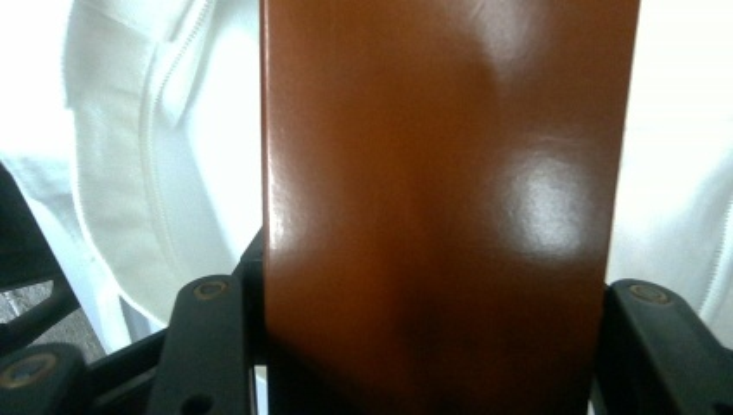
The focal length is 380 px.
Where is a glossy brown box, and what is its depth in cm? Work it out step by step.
Pixel: (441, 197)
Endpoints: (265, 207), (612, 207)
Size in pixels = 612 - 265 = 347 px
True size: about 6.2 cm
Depth = focal length * true size / size in pixels = 380 * 6.2 / 347 = 6.8 cm
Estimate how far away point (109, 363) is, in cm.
6.6
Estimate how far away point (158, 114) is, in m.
0.15
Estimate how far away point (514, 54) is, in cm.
6.3
